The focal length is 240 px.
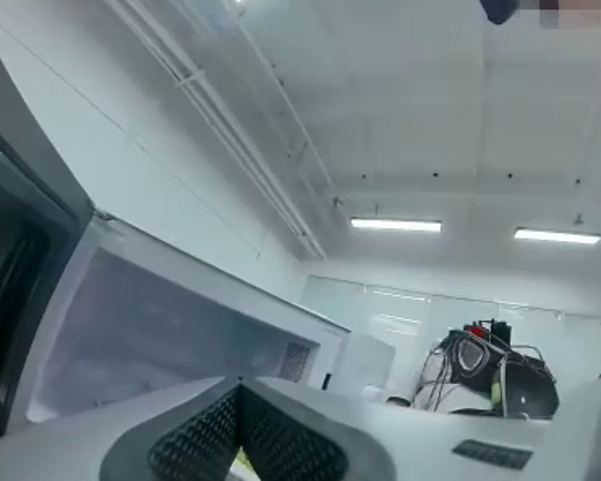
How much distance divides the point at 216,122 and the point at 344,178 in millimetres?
2187

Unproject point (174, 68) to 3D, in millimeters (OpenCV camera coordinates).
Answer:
(-1036, -1556, 1724)

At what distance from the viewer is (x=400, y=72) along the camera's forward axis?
89.54 inches

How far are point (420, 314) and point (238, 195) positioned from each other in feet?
10.579

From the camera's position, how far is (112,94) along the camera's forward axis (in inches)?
62.52

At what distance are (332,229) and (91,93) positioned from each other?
4.275 meters

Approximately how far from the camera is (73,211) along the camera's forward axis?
0.121 meters

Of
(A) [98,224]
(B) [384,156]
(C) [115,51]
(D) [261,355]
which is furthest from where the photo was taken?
(B) [384,156]

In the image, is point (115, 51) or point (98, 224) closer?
point (98, 224)

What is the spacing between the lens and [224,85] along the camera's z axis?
2305mm

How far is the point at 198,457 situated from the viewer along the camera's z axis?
6.2cm

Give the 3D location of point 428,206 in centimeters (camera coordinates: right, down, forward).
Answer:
(207.2, -54.8, 388.7)

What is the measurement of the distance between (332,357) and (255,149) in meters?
2.675

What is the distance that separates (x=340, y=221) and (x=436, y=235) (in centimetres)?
166.3

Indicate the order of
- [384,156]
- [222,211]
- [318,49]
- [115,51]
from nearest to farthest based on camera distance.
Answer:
1. [115,51]
2. [318,49]
3. [222,211]
4. [384,156]

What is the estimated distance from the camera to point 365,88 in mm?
2528

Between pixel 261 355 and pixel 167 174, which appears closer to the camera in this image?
pixel 261 355

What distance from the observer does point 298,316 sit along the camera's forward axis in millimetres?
283

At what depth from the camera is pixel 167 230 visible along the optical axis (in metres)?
2.260

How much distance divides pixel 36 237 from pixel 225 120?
8.588 ft

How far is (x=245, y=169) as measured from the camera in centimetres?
288.9

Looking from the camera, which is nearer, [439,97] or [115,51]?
[115,51]

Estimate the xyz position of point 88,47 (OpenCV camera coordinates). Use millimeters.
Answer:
(-1709, -1744, 1293)
